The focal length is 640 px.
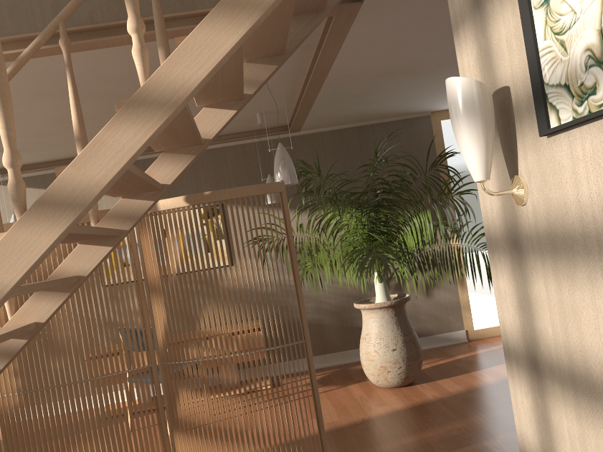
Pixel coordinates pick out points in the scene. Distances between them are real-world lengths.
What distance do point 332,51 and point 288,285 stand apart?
10.3 feet

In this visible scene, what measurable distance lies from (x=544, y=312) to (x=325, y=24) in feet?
7.52

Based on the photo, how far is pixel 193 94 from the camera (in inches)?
75.8

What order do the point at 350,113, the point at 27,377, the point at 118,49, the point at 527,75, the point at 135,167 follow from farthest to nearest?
the point at 350,113 > the point at 118,49 > the point at 27,377 > the point at 135,167 > the point at 527,75

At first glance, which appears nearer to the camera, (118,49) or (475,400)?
(118,49)

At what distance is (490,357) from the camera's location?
5.76 metres

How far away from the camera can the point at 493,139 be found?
64.2 inches

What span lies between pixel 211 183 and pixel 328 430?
2968 millimetres

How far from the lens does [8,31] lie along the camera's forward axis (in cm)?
289

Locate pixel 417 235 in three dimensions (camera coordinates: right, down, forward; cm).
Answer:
(92, 7, 505)

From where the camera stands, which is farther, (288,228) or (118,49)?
(118,49)

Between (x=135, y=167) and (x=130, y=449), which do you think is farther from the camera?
(x=130, y=449)

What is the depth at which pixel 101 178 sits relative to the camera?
186cm

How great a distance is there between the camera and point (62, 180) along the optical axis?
1850 mm

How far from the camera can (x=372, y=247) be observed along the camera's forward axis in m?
4.99

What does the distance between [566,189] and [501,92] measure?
1.24 feet

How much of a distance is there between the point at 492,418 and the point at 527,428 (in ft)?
7.85

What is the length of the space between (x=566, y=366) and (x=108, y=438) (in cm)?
218

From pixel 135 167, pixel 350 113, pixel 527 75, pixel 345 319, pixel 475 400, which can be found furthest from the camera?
pixel 345 319

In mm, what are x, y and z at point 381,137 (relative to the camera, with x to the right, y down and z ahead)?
(815, -911, 6571)

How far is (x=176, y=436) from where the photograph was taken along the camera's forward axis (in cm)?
306

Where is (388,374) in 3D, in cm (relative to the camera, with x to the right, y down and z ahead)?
(70, 119, 509)

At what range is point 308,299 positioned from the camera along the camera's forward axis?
21.2 feet
